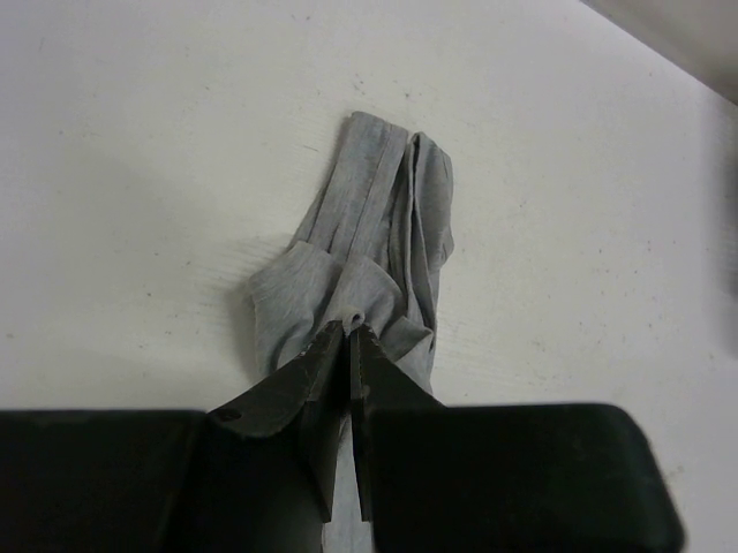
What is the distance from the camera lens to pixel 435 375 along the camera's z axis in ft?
1.073

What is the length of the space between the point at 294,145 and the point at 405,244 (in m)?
0.103

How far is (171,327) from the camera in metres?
0.258

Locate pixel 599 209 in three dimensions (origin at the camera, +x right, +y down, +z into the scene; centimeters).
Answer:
(23.2, -7.2, 43.3)

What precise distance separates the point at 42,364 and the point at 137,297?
0.056 m

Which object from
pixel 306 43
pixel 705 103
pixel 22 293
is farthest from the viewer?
pixel 705 103

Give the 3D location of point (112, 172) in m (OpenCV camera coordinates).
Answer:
(-0.143, -0.064, 0.256)

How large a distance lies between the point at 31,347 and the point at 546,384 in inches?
14.04

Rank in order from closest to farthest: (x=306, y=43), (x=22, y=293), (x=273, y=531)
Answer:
(x=273, y=531) → (x=22, y=293) → (x=306, y=43)

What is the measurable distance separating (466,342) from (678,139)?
39.5 cm

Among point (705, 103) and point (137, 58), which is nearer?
point (137, 58)

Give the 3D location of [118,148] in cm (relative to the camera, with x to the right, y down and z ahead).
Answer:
(-14.1, -7.9, 25.9)

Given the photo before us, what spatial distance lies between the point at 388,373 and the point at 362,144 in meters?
0.261

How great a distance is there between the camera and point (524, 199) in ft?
1.284

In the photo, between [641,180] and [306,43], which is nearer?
[306,43]

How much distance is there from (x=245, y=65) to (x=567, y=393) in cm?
35.9

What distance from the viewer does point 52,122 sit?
0.811 ft

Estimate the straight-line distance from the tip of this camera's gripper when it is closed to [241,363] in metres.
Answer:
0.143

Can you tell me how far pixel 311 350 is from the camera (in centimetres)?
11.5

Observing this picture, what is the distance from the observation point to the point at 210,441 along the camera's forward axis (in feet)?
0.135

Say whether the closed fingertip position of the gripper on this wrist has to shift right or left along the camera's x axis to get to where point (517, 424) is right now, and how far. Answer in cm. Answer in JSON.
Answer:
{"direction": "right", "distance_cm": 1.6}

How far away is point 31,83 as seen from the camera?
246mm

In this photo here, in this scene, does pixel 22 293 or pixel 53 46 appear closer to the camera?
pixel 22 293

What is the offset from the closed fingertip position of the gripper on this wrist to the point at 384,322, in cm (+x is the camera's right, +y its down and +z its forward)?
(2.1, 1.0, 16.0)

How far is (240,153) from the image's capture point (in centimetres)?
29.0

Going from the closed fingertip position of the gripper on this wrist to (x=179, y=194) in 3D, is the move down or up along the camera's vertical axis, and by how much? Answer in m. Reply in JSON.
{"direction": "up", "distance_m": 0.070}

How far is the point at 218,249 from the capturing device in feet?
0.903
